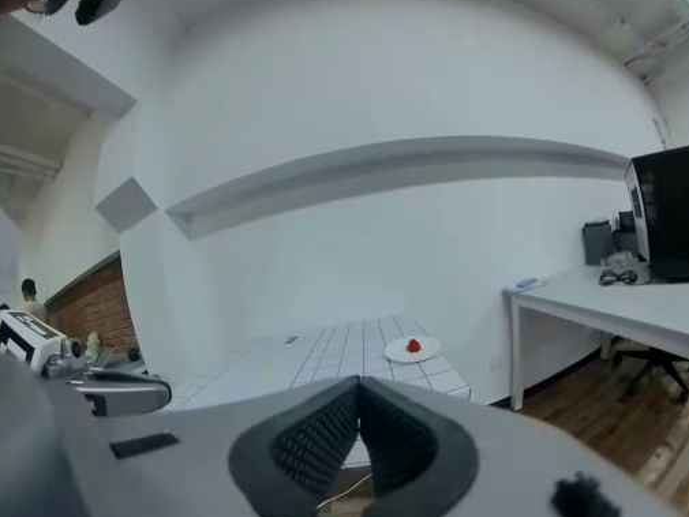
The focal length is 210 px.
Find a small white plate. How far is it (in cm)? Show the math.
Location: (399, 353)
Edges: (384, 349), (440, 349)
Apparent size = 440 - 384 = 56 px
Real size ≈ 15.3 cm
Distance from the camera = focal length * real size / apparent size = 210 * 15.3 / 56 = 57.4 cm
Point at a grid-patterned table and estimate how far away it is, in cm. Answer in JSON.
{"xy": [321, 351], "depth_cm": 66.1}
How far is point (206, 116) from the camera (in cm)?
70.8
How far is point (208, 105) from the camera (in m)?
0.703
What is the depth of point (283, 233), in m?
0.908
